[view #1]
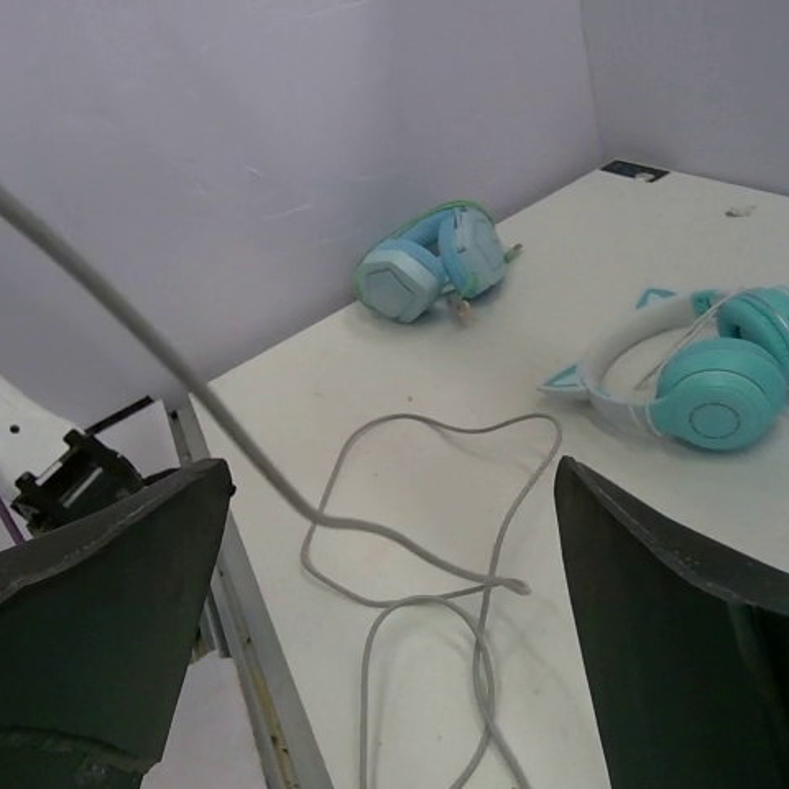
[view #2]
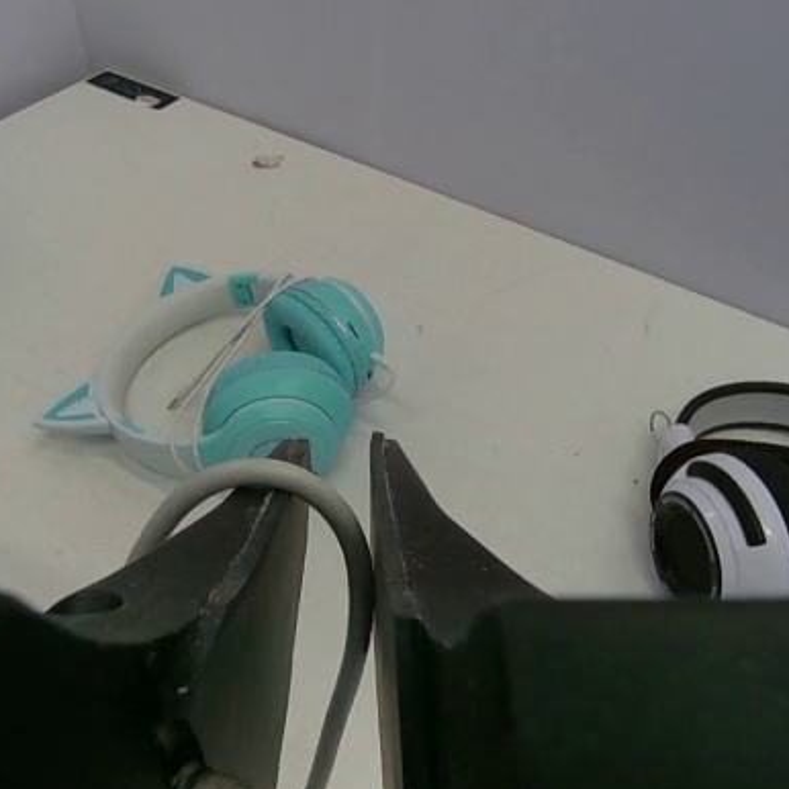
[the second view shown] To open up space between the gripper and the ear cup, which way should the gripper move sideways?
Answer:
right
